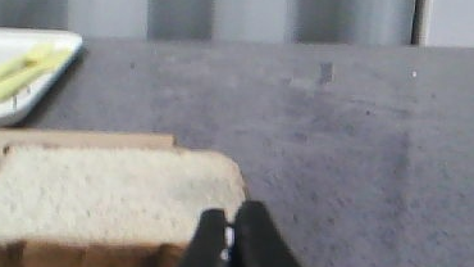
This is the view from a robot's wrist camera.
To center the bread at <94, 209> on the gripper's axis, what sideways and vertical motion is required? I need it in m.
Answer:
The in-plane displacement from the gripper axis to the bread at <94, 209> amounts to 0.068 meters left and 0.092 meters down.
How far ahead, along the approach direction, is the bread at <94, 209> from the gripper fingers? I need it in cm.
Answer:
Measured along the approach axis, the fingertips are short of the bread at <94, 209> by 16.2 centimeters.
